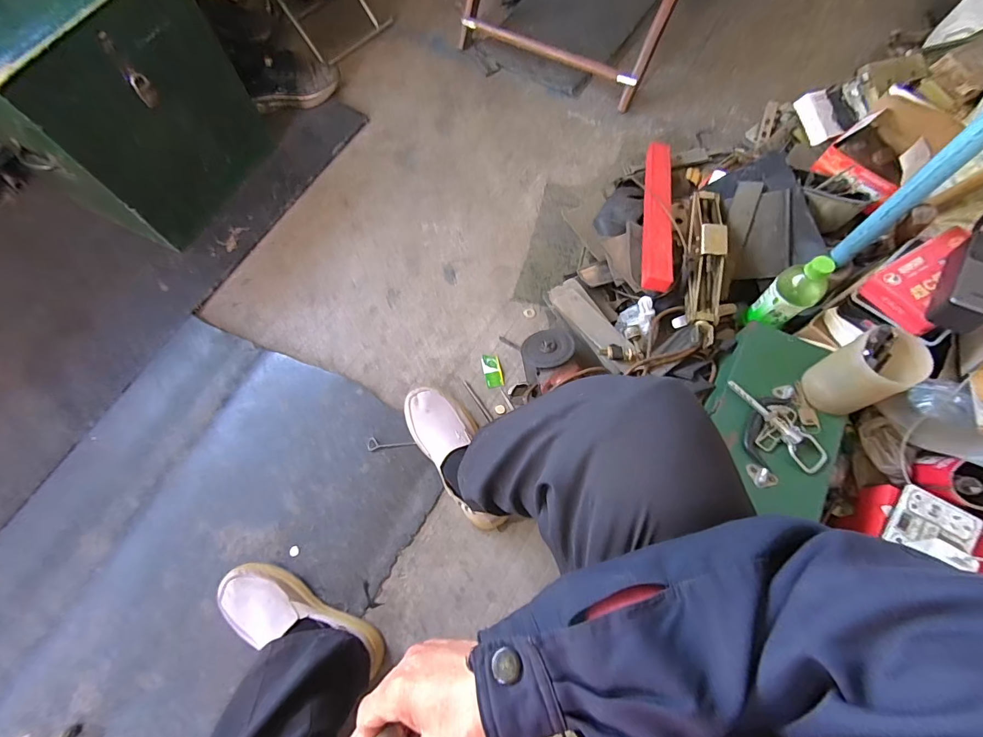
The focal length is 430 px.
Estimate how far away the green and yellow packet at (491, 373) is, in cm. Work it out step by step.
Opposite edges: (488, 354), (497, 388)
Actual size ~ 6.6 cm
Apparent size = sqrt((497 - 488)**2 + (388 - 354)**2) = 35 px
Distance = focal length * actual size / apparent size = 430 * 6.6 / 35 = 81.1 cm
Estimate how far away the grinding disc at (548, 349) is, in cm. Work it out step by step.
Opposite edges: (520, 349), (576, 349)
Actual size ~ 10.0 cm
Apparent size = 576 - 520 = 56 px
Distance = focal length * actual size / apparent size = 430 * 10.0 / 56 = 76.8 cm
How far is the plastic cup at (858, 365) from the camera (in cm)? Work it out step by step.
Opposite edges: (810, 405), (921, 339)
Actual size ~ 16.9 cm
Apparent size = sqrt((921 - 810)**2 + (405 - 339)**2) = 129 px
Distance = focal length * actual size / apparent size = 430 * 16.9 / 129 = 56.3 cm
